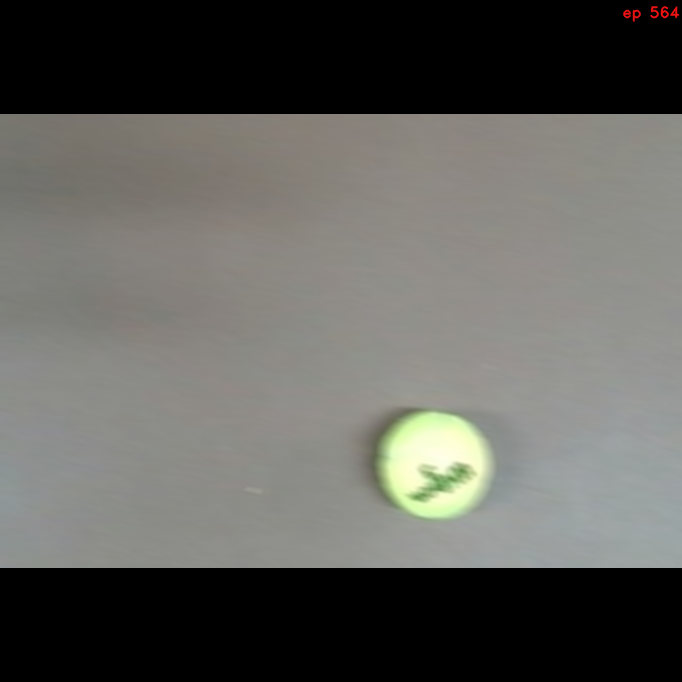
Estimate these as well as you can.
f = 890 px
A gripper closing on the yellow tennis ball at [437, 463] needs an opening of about 7 cm.
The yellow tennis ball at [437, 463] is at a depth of 55 cm.
